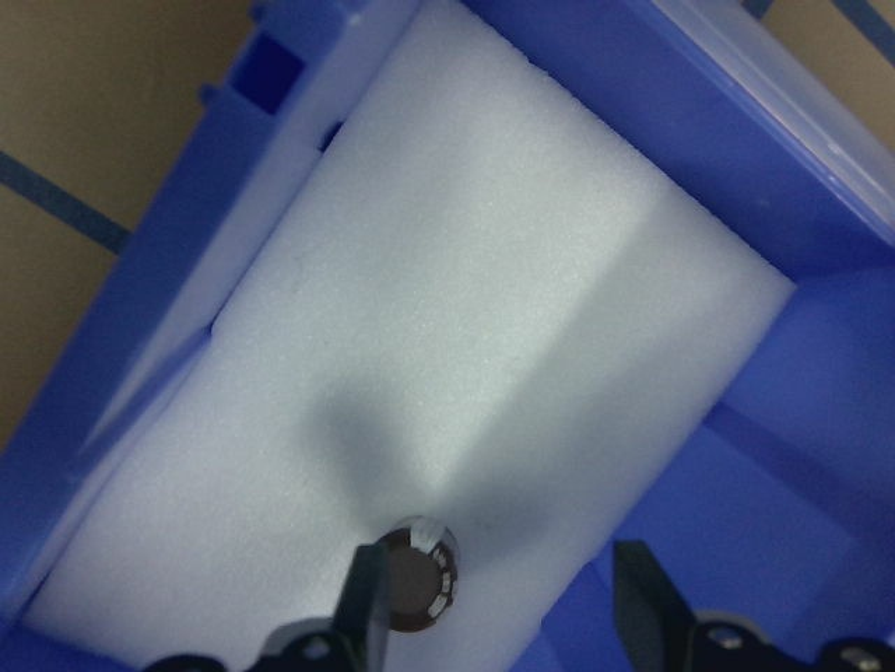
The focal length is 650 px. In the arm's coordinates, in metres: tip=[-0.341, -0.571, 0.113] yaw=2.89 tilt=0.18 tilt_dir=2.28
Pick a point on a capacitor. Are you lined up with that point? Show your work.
Capacitor: at (420, 574)
Where the gripper would land: (447, 443)
Gap right in the image ≈ -0.022 m
Gap up in the image ≈ 0.013 m (measured parallel to the ground, though from here the point appears below the landing spot)
Image right, in the arm's axes = (cos(yaw), sin(yaw)) = (cos(2.89), sin(2.89)) = (-0.969, 0.249)
Image up, in the arm's axes = (-sin(yaw), cos(yaw)) = (-0.249, -0.969)
Move = gap right * image right + gap up * image up = -0.022 * (-0.969, 0.249) + 0.013 * (-0.249, -0.969) = (0.018, -0.018) m
Goal = tip + move = (-0.341, -0.571) + (0.018, -0.018) = (-0.323, -0.589) m
Distance to move = sqrt(0.018^2 + (-0.018)^2) = 0.025 m
Lined up (within 0.02 m)? 0.025 >= 0.02, so no
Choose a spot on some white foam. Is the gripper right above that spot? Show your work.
White foam: at (462, 350)
Where the gripper would land: (447, 443)
Gap right in the image ≈ 0.006 m
Gap up in the image ≈ 0.037 m
Image right, in the arm's axes = (cos(yaw), sin(yaw)) = (cos(2.89), sin(2.89)) = (-0.969, 0.249)
Image up, in the arm's axes = (-sin(yaw), cos(yaw)) = (-0.249, -0.969)
Move = gap right * image right + gap up * image up = 0.006 * (-0.969, 0.249) + 0.037 * (-0.249, -0.969) = (-0.015, -0.034) m
Goal = tip + move = (-0.341, -0.571) + (-0.015, -0.034) = (-0.356, -0.605) m
Distance to move = sqrt((-0.015)^2 + (-0.034)^2) = 0.037 m
Lined up (within 0.02 m)? 0.037 >= 0.02, so no
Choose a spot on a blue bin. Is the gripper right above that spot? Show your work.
Blue bin: at (783, 168)
Where the gripper would land: (447, 443)
Gap right in the image ≈ 0.099 m
Gap up in the image ≈ 0.099 m
Image right, in the arm's axes = (cos(yaw), sin(yaw)) = (cos(2.89), sin(2.89)) = (-0.969, 0.249)
Image up, in the arm's axes = (-sin(yaw), cos(yaw)) = (-0.249, -0.969)
Move = gap right * image right + gap up * image up = 0.099 * (-0.969, 0.249) + 0.099 * (-0.249, -0.969) = (-0.121, -0.071) m
Goal = tip + move = (-0.341, -0.571) + (-0.121, -0.071) = (-0.462, -0.642) m
Distance to move = sqrt((-0.121)^2 + (-0.071)^2) = 0.140 m
Lined up (within 0.02 m)? 0.140 >= 0.02, so no
